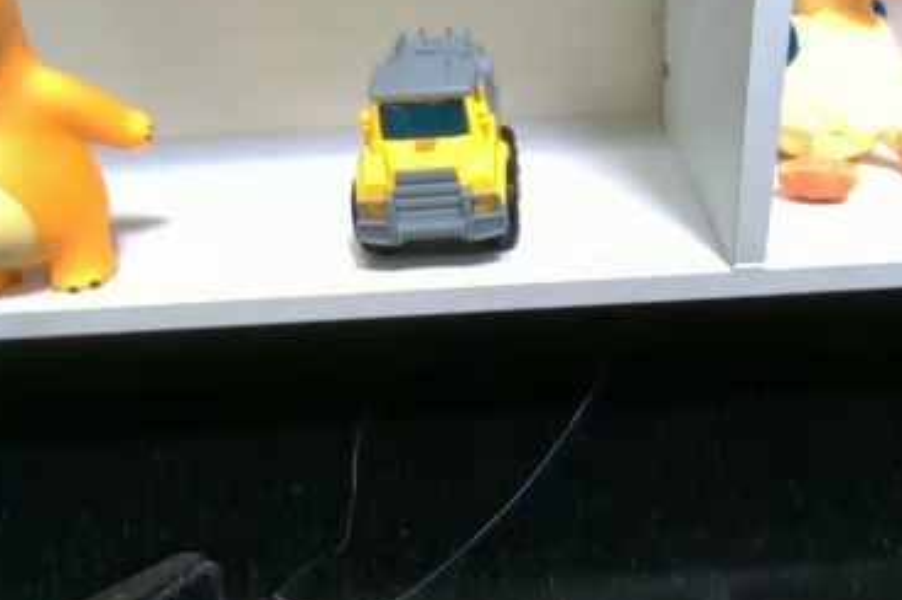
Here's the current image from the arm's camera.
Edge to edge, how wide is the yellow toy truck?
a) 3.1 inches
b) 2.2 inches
b

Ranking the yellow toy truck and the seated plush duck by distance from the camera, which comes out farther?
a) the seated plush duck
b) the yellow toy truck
a

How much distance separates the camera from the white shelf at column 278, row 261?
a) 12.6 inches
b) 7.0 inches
a

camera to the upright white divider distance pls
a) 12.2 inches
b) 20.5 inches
a

